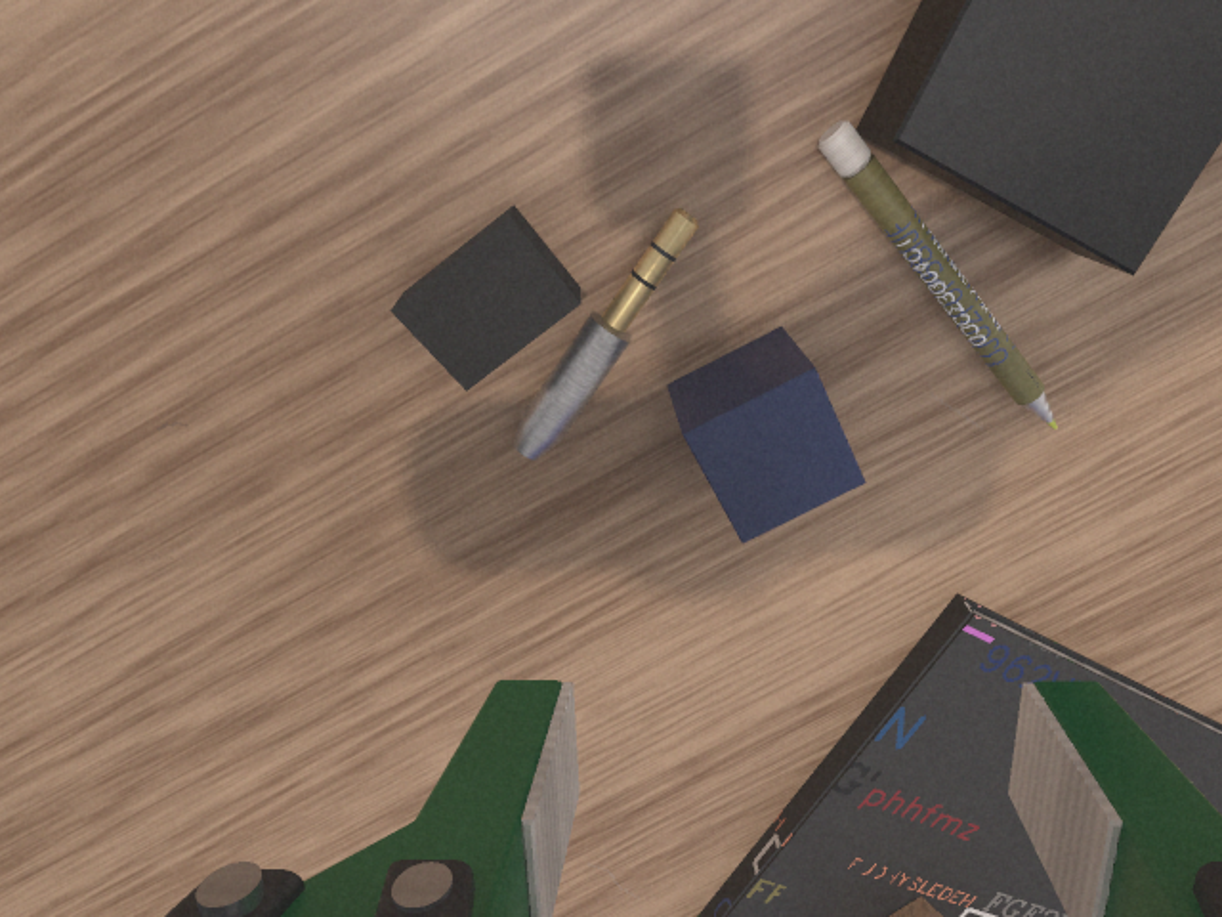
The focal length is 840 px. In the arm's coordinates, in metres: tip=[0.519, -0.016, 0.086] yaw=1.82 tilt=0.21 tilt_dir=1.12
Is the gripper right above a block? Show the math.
Block: pixel (487, 298)
Going straight down, the gripper lands at: (697, 449)
Offset right in the image ≈ -0.040 m
Offset up in the image ≈ 0.030 m
Image right, in the arm's axes = (cos(yaw), sin(yaw)) = (cos(1.82), sin(1.82)) = (-0.247, 0.969)
Image up, in the arm's axes = (-sin(yaw), cos(yaw)) = (-0.969, -0.247)
Move = offset right * image right + offset up * image up = -0.040 * (-0.247, 0.969) + 0.030 * (-0.969, -0.247) = (-0.019, -0.046) m
New position = tip + move = (0.519, -0.016) + (-0.019, -0.046) = (0.500, -0.062) m
Distance to move = sqrt((-0.019)^2 + (-0.046)^2) = 0.050 m
Lined up (within 0.02 m)? 0.050 >= 0.02, so no
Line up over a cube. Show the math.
Cube: pixel (764, 434)
Going straight down, the gripper lands at: (697, 449)
Offset right in the image ≈ 0.015 m
Offset up in the image ≈ 0.002 m
Image right, in the arm's axes = (cos(yaw), sin(yaw)) = (cos(1.82), sin(1.82)) = (-0.247, 0.969)
Image up, in the arm's axes = (-sin(yaw), cos(yaw)) = (-0.969, -0.247)
Move = offset right * image right + offset up * image up = 0.015 * (-0.247, 0.969) + 0.002 * (-0.969, -0.247) = (-0.006, 0.014) m
New position = tip + move = (0.519, -0.016) + (-0.006, 0.014) = (0.513, -0.002) m
Distance to move = sqrt((-0.006)^2 + 0.014^2) = 0.015 m
Lined up before the move (within 0.02 m)? 0.015 < 0.02, so yes
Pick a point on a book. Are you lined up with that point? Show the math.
Book: pixel (949, 780)
Going straight down, the gripper lands at: (697, 449)
Offset right in the image ≈ 0.082 m
Offset up in the image ≈ -0.128 m
Image right, in the arm's axes = (cos(yaw), sin(yaw)) = (cos(1.82), sin(1.82)) = (-0.247, 0.969)
Image up, in the arm's axes = (-sin(yaw), cos(yaw)) = (-0.969, -0.247)
Move = offset right * image right + offset up * image up = 0.082 * (-0.247, 0.969) + (-0.128) * (-0.969, -0.247) = (0.104, 0.111) m
New position = tip + move = (0.519, -0.016) + (0.104, 0.111) = (0.623, 0.095) m
Distance to move = sqrt(0.104^2 + 0.111^2) = 0.152 m
Lined up (within 0.02 m)? 0.152 >= 0.02, so no
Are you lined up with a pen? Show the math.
Pen: pixel (932, 266)
Going straight down, the gripper lands at: (697, 449)
Offset right in the image ≈ 0.058 m
Offset up in the image ≈ 0.032 m
Image right, in the arm's axes = (cos(yaw), sin(yaw)) = (cos(1.82), sin(1.82)) = (-0.247, 0.969)
Image up, in the arm's axes = (-sin(yaw), cos(yaw)) = (-0.969, -0.247)
Move = offset right * image right + offset up * image up = 0.058 * (-0.247, 0.969) + 0.032 * (-0.969, -0.247) = (-0.045, 0.048) m
New position = tip + move = (0.519, -0.016) + (-0.045, 0.048) = (0.474, 0.032) m
Distance to move = sqrt((-0.045)^2 + 0.048^2) = 0.066 m
Lined up (within 0.02 m)? 0.066 >= 0.02, so no
